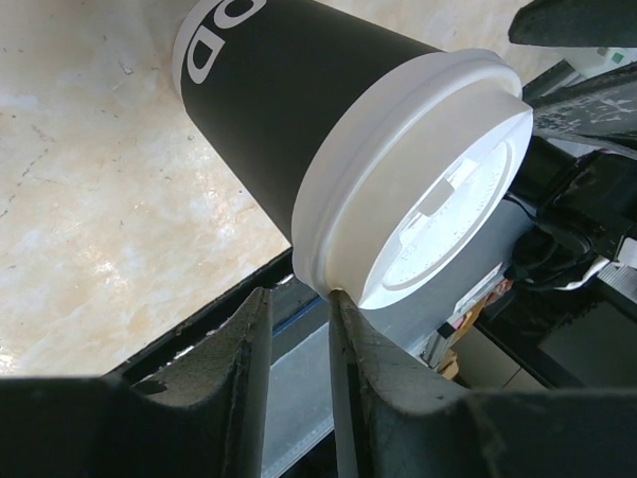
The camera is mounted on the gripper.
Camera distance of the surface at (499, 277)? -> about 37.8 in
Length of the straight line joining the surface at (499, 277) and the surface at (73, 90)? -> about 36.8 in
Which object lies further away from the lens, the surface at (58, 53) or the surface at (371, 406)? -> the surface at (58, 53)
Tell me the distance from the viewpoint to the surface at (73, 90). -> about 6.3 in
